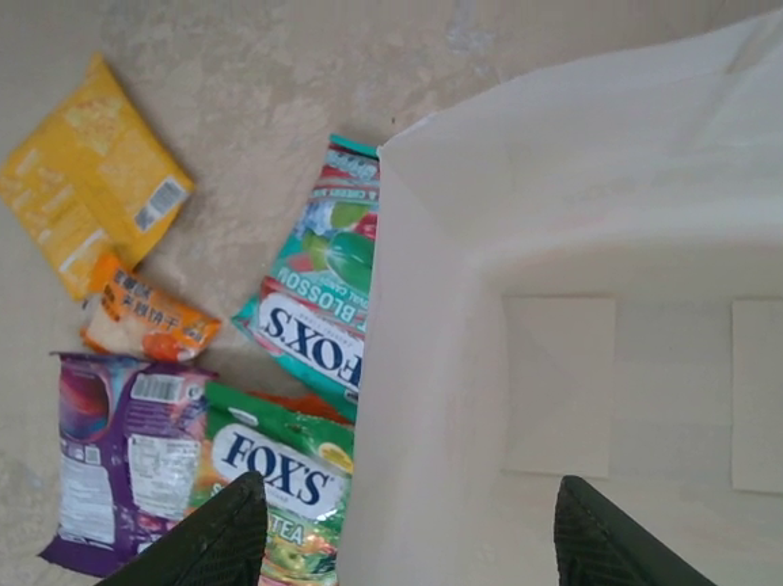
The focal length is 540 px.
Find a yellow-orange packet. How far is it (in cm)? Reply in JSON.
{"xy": [135, 319], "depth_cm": 38.3}
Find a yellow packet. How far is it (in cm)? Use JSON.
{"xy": [90, 183], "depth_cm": 39.6}
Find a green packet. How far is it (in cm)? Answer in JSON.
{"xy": [300, 453], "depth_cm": 32.8}
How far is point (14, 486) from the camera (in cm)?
43.3
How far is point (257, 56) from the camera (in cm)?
38.3
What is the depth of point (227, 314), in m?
0.387
